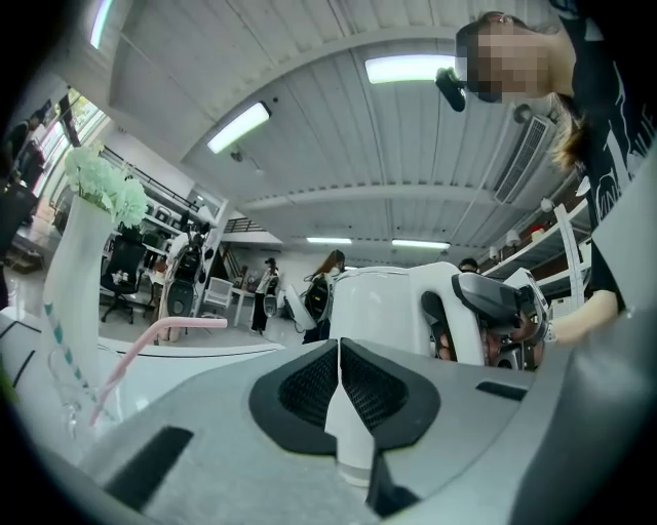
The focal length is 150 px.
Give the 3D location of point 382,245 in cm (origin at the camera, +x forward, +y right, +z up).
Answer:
(415.5, 137.3, 45.3)

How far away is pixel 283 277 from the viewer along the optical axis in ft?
16.675

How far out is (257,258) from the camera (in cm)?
556.8

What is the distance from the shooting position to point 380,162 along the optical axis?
1.888 meters

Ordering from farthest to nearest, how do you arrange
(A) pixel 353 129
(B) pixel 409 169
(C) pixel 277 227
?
(C) pixel 277 227 → (B) pixel 409 169 → (A) pixel 353 129

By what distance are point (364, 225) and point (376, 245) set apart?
0.928 metres

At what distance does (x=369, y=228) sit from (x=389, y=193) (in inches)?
57.51

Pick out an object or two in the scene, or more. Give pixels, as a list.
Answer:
- kettle [380, 307]

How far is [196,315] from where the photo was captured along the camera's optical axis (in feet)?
8.546

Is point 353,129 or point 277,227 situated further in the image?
point 277,227

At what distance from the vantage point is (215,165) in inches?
91.14

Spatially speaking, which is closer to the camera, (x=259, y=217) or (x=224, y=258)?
(x=259, y=217)

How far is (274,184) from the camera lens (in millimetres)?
2744

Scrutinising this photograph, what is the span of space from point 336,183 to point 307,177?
51.2 centimetres

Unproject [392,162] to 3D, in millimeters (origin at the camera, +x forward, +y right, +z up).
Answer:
(1839, 823, 1369)

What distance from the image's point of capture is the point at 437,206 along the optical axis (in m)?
2.351

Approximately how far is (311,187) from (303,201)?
0.334 meters

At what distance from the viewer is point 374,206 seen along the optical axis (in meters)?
2.829
